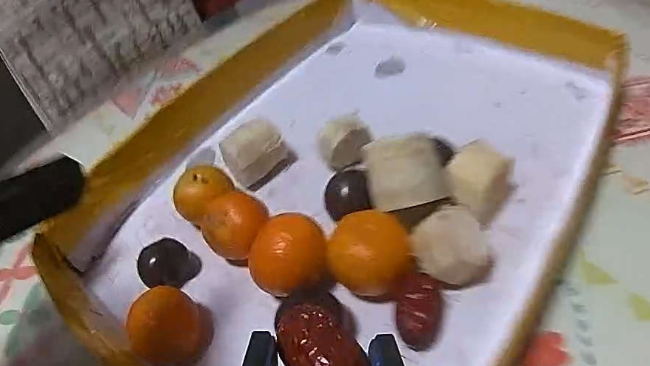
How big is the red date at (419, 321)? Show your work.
True span ≈ 3.0 cm
Opposite edges: (419, 273), (419, 349)
Span in pixels = 349 − 273 = 76 px
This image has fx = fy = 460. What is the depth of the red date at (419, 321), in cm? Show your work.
Depth = focal length × true span / span in pixels = 460 × 3.0 / 76 = 18.2 cm
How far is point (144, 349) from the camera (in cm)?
17.9
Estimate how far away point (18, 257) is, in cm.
27.3
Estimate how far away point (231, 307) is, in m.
0.208
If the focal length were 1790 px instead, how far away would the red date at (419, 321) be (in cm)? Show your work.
Depth = focal length × true span / span in pixels = 1790 × 3.0 / 76 = 70.7 cm
